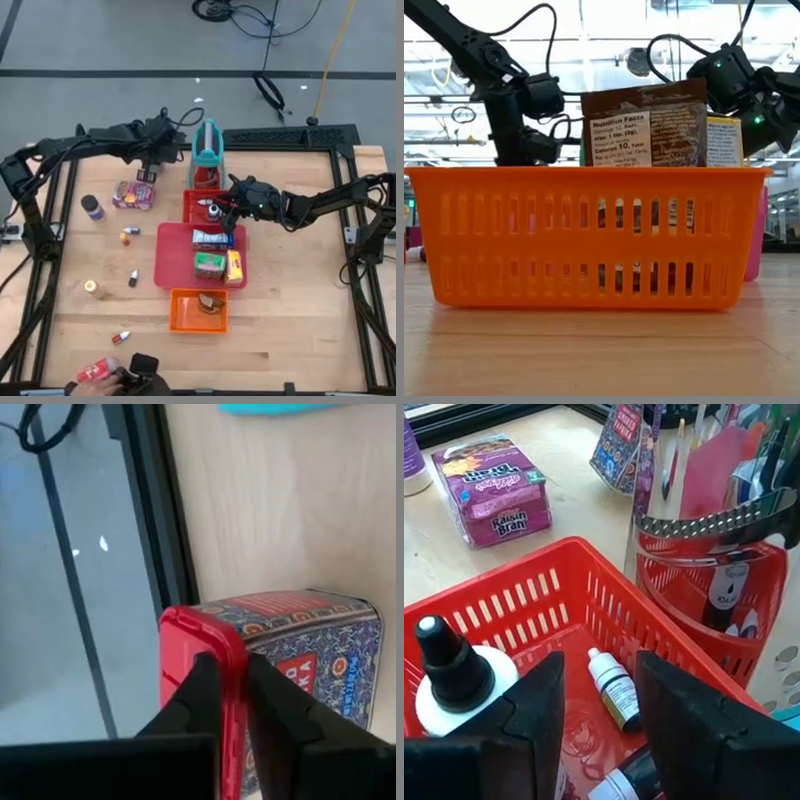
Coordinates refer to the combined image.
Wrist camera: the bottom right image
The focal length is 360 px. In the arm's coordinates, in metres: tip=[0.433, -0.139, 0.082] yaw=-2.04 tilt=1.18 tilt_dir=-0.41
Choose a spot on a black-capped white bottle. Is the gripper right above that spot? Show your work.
Black-capped white bottle: pixel (455, 673)
Going straight down, the gripper lands at: (610, 764)
Gap right in the image ≈ -0.033 m
Gap up in the image ≈ -0.019 m (measured in the arm's xy plane; from this camera angle, the point appears above the landing spot)
Image right, in the arm's axes = (cos(yaw), sin(yaw)) = (cos(-2.04), sin(-2.04)) = (-0.452, -0.892)
Image up, in the arm's axes = (-sin(yaw), cos(yaw)) = (0.892, -0.452)
Move = gap right × image right + gap up × image up = -0.033 × (-0.452, -0.892) + (-0.019) × (0.892, -0.452) = (-0.002, 0.038) m
Goal = tip + move = (0.433, -0.139) + (-0.002, 0.038) = (0.431, -0.101) m
Distance to move = √((-0.002)² + 0.038²) = 0.038 m
Lined up (within 0.02 m)? 0.038 ≥ 0.02, so no
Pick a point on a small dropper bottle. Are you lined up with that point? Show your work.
Small dropper bottle: pixel (612, 687)
Going straight down, the gripper lands at: (610, 764)
Gap right in the image ≈ 0.004 m
Gap up in the image ≈ 0.029 m
Image right, in the arm's axes = (cos(yaw), sin(yaw)) = (cos(-2.04), sin(-2.04)) = (-0.452, -0.892)
Image up, in the arm's axes = (-sin(yaw), cos(yaw)) = (0.892, -0.452)
Move = gap right × image right + gap up × image up = 0.004 × (-0.452, -0.892) + 0.029 × (0.892, -0.452) = (0.024, -0.017) m
Goal = tip + move = (0.433, -0.139) + (0.024, -0.017) = (0.457, -0.156) m
Distance to move = √(0.024² + (-0.017)²) = 0.029 m
Lined up (within 0.02 m)? 0.029 ≥ 0.02, so no
